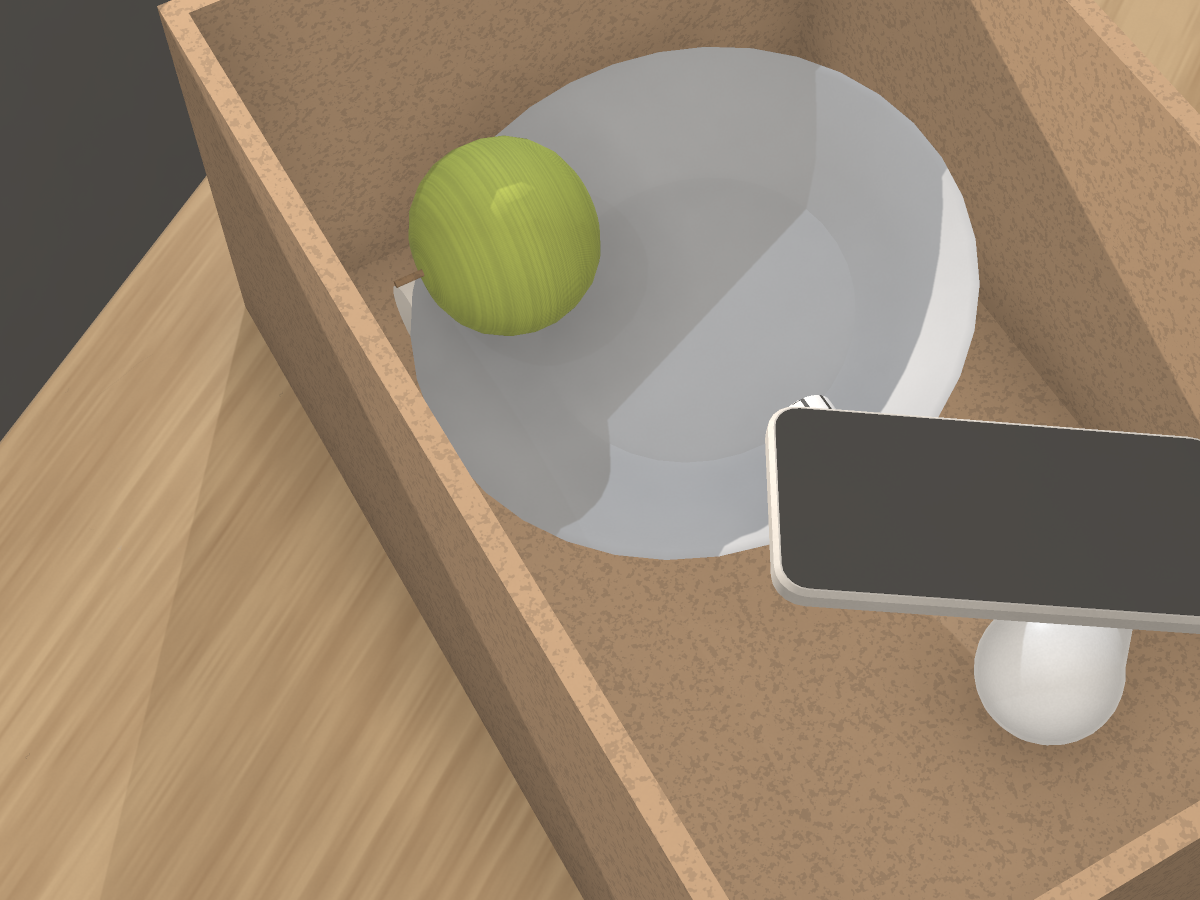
The 3D distance between the spot at pixel column 333, row 653 and the plate @ column 710, row 299 comes to 18 centimetres.
The spot at pixel column 699, row 33 sits 75 centimetres from the camera.
The plate @ column 710, row 299 has a depth from the camera of 66 centimetres.
The distance of the spot at pixel column 539, row 758 from the spot at pixel column 778, row 384 is about 16 centimetres.
The distance separating the spot at pixel column 360, row 67 and the spot at pixel column 699, row 33 is roughly 15 centimetres.
In this photo, of the spot at pixel column 708, row 202 and the spot at pixel column 539, row 758, the more distant one is the spot at pixel column 708, row 202.
Measured point to point, the spot at pixel column 593, row 325 and the spot at pixel column 708, row 202 are 6 centimetres apart.
